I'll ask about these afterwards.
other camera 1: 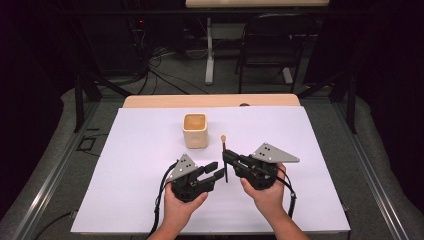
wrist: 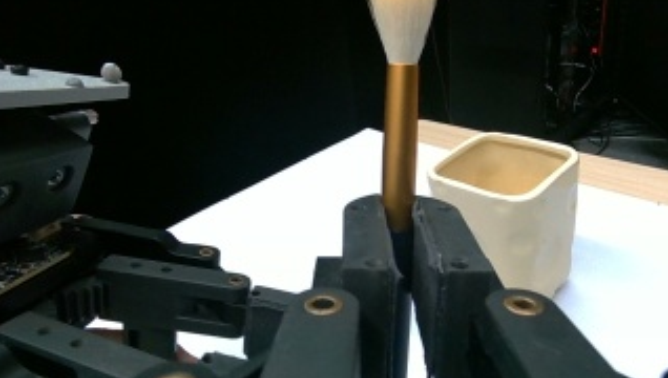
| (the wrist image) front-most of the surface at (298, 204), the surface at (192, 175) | the surface at (298, 204) |
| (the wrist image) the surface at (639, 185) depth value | 0.46m |
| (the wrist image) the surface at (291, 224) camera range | 0.50m |
